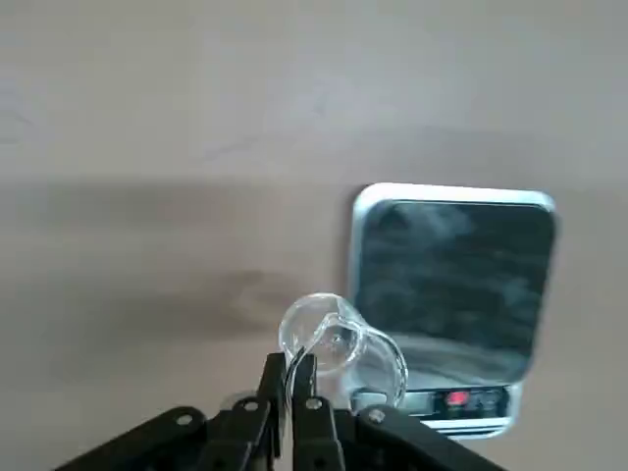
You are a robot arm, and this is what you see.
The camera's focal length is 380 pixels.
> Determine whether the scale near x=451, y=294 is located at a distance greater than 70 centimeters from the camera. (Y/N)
N
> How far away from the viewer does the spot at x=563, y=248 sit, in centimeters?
29.7 centimeters, roughly.
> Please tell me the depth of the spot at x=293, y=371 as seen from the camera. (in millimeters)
136 millimeters, roughly.
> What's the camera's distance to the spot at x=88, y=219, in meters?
Its depth is about 0.247 meters.
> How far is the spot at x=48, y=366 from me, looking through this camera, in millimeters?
That's 263 millimeters.
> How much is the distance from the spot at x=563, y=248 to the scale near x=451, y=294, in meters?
roughly 0.108 meters
